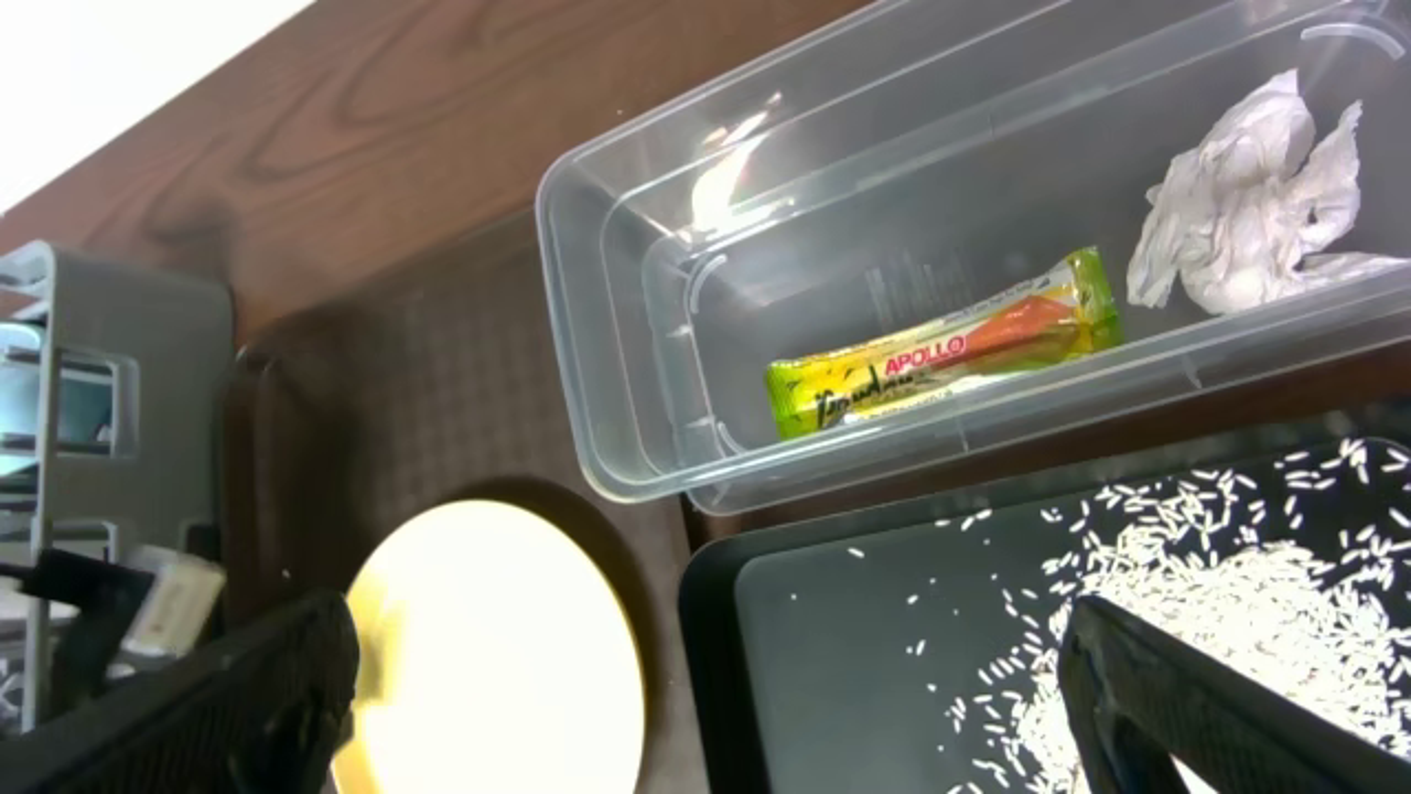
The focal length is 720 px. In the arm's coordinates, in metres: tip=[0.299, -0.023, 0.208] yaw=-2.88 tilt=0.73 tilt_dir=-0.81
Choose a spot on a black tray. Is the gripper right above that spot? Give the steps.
Black tray: at (825, 720)
Going straight down, the gripper lands at: (908, 576)
Offset right in the image ≈ -0.036 m
Offset up in the image ≈ -0.058 m
Image right, in the arm's axes = (cos(yaw), sin(yaw)) = (cos(-2.88), sin(-2.88)) = (-0.966, -0.259)
Image up, in the arm's axes = (-sin(yaw), cos(yaw)) = (0.259, -0.966)
Move = offset right · image right + offset up · image up = -0.036 · (-0.966, -0.259) + (-0.058) · (0.259, -0.966) = (0.020, 0.065) m
New position = tip + move = (0.299, -0.023) + (0.020, 0.065) = (0.319, 0.042) m
Distance to move = √(0.020² + 0.065²) = 0.068 m
Lined up (within 0.02 m)? 0.068 ≥ 0.02, so no
